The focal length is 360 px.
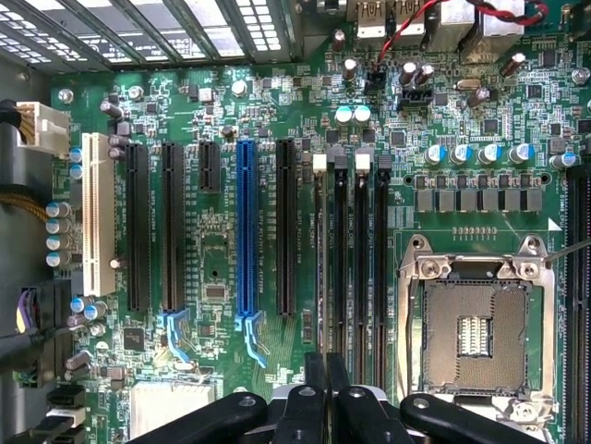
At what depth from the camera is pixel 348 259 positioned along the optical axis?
190mm

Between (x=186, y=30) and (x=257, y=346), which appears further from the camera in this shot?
(x=257, y=346)

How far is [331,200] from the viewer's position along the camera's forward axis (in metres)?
0.19

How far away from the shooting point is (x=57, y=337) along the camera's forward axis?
194 mm

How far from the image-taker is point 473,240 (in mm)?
184

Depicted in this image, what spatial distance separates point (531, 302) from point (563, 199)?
0.05 meters

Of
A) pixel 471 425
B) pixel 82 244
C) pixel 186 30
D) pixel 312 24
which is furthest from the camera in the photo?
pixel 82 244

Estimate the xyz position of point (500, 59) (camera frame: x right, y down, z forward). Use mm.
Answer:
(103, -84, 181)

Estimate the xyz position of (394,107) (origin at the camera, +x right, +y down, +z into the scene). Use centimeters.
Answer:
(5.2, -6.1, 18.7)

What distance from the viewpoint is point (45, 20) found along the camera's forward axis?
153 millimetres

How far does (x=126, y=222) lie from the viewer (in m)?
0.20

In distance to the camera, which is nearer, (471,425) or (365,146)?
(471,425)

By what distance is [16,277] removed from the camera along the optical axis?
0.19m

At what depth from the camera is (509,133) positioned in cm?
18.1

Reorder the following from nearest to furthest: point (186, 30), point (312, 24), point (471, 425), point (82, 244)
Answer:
point (471, 425)
point (186, 30)
point (312, 24)
point (82, 244)

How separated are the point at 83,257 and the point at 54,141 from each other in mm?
65

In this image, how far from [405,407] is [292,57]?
16.8 cm

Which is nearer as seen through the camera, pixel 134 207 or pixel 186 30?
pixel 186 30

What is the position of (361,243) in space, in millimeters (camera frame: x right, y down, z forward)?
(34, 9, 187)

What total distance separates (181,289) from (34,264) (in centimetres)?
8.4

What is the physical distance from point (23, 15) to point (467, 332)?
0.25 m

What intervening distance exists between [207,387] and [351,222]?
11.8 cm

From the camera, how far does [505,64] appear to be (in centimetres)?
17.6
